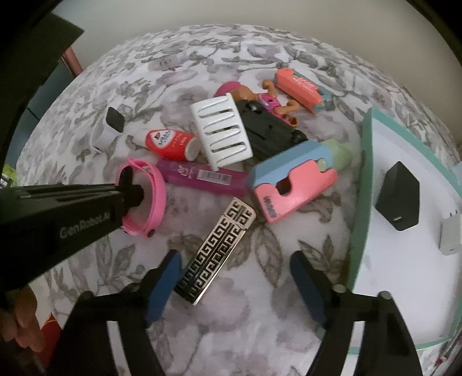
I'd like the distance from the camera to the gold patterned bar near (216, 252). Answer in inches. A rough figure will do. 4
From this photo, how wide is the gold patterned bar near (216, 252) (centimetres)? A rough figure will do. 2
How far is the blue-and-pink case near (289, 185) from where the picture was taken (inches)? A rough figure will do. 5
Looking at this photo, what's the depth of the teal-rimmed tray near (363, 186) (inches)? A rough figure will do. 5
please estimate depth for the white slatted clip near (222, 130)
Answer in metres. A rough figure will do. 0.11
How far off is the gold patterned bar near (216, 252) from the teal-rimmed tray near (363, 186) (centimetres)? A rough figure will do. 13
